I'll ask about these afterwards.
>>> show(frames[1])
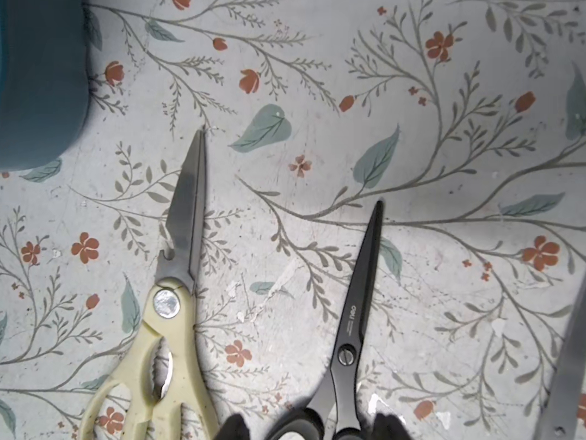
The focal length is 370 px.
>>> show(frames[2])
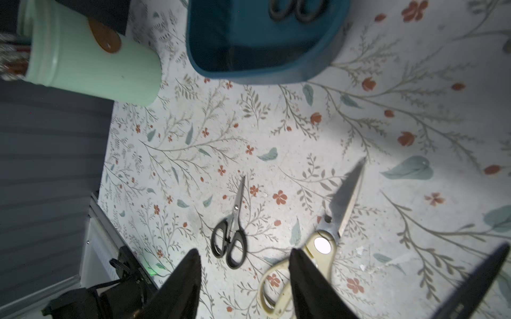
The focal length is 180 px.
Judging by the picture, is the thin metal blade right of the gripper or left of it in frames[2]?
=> right
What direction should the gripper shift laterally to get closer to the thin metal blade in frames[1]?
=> left
